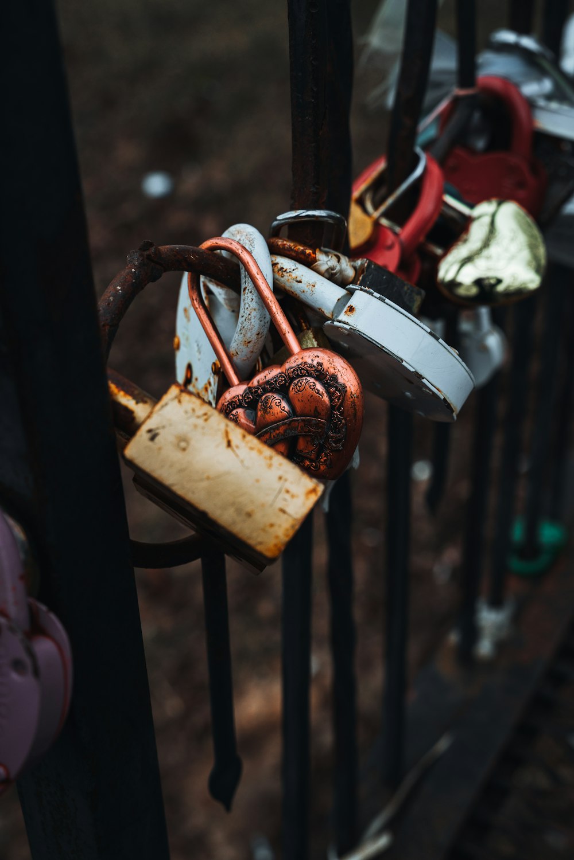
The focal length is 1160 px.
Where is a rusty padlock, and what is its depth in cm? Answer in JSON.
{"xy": [289, 389], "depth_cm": 28.0}
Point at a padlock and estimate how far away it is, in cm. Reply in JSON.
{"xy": [201, 438], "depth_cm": 26.2}
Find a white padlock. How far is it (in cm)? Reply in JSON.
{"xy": [383, 344], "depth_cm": 29.3}
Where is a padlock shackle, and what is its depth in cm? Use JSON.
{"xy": [262, 292], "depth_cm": 29.1}
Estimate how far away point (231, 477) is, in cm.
26.1
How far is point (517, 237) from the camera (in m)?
0.355
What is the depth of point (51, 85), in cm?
23.6
